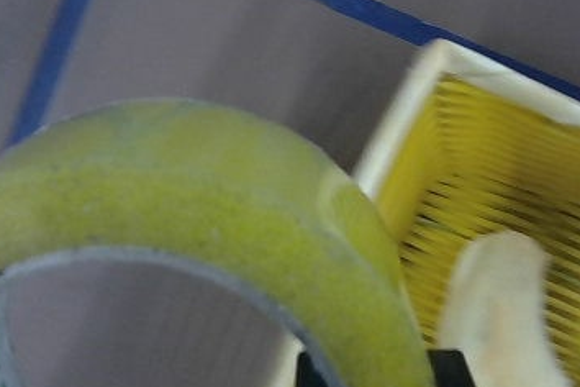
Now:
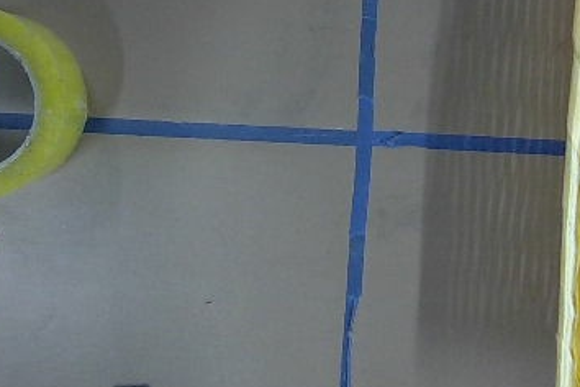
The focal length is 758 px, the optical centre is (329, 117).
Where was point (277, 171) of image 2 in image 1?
out of view
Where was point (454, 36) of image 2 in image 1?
[87, 364]
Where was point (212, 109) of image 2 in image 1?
out of view
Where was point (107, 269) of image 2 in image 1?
out of view
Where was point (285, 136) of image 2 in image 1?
out of view
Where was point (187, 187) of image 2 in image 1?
out of view
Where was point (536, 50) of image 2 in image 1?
out of view
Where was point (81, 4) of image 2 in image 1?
out of view
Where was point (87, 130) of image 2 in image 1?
out of view
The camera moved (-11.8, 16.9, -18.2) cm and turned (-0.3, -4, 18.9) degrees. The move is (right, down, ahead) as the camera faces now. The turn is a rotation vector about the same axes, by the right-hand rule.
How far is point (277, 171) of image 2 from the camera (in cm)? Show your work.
Match in image 1: out of view, so can't triangulate
Depth ≈ 48.1 cm
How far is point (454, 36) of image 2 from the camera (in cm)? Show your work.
Match in image 1: (87, 364)
Lens distortion: small
Corrected for the turn = (87, 364) rotated by (0.3, 4, -18.9) degrees = (234, 411)
Shift in y = 411 - 36 = 375 px
Pixels from centre = 411 - 117 = 294 px
Depth = (focal length × move down - pixels from centre × move ahead) / shift = (758 × 16.9 - 294 × (-18.2)) / 375 = (12810.2 - (-5350.8)) / 375 = 18161 / 375 = 48.4 cm
